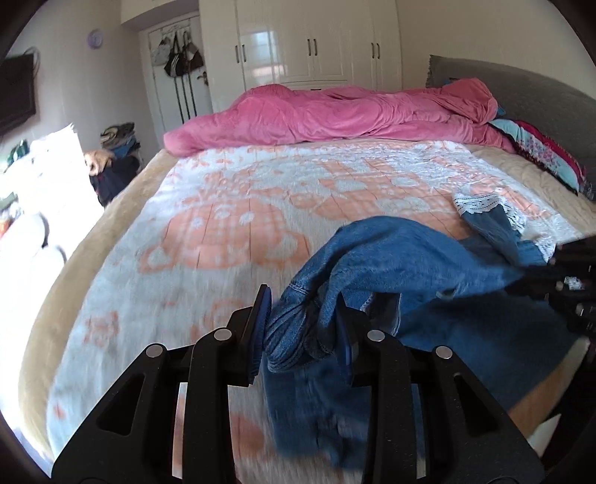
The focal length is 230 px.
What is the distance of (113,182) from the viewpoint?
1017mm

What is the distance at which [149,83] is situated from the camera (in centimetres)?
199.4

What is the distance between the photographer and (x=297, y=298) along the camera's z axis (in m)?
0.11

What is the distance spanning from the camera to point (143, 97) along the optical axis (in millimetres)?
1997

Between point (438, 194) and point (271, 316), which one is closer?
point (271, 316)

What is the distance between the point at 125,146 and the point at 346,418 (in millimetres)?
2163

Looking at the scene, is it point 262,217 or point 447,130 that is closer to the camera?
point 262,217

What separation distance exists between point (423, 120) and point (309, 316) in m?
0.94

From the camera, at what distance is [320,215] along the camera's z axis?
1.150 ft

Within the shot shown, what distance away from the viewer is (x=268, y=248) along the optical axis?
0.30 metres

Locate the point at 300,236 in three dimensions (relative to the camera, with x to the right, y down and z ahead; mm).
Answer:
(3, 0, 313)

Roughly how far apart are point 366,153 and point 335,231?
36.7 centimetres

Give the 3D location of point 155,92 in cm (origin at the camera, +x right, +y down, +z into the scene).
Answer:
(-184.0, -187.8, 209.8)

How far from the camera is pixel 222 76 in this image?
6.190 ft

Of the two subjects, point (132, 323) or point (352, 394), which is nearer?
point (352, 394)

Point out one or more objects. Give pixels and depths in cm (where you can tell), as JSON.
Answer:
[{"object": "lace-trimmed cuffs", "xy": [481, 205]}, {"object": "pants", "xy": [417, 261], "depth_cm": 12.1}, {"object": "textured peach-and-white bedspread", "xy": [231, 209], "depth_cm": 38.3}]

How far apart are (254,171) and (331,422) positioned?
0.49 metres

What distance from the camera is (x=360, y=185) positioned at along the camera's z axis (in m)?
0.43
